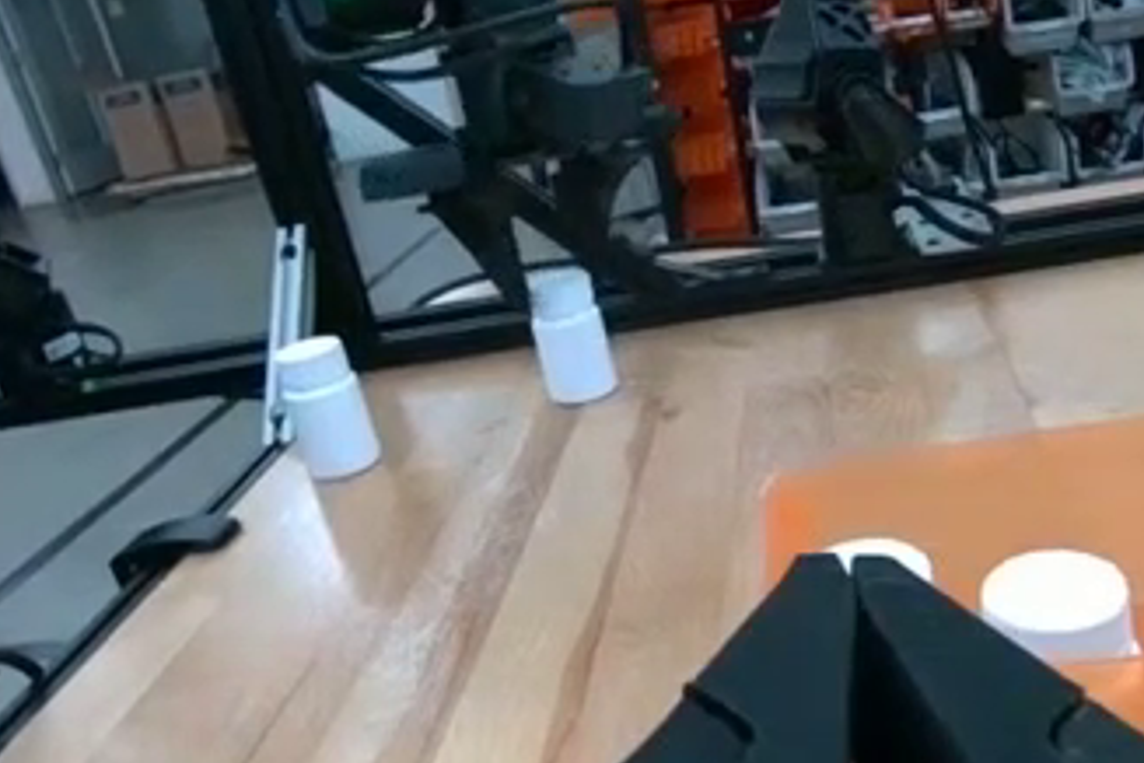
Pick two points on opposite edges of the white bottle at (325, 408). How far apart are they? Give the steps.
Actual span ~ 7.5 cm
Opposite edges: (302, 340), (347, 472)
Span in the image = sqrt((347 - 302)**2 + (472 - 340)**2) = 139 px
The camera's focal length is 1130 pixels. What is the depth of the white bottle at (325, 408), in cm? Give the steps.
Distance = focal length * actual span / span in the image = 1130 * 7.5 / 139 = 61.0 cm
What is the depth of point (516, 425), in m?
0.64
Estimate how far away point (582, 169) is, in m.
0.63
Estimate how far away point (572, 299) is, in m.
0.64
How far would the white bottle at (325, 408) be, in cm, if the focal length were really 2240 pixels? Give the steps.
Distance = focal length * actual span / span in the image = 2240 * 7.5 / 139 = 120.9 cm
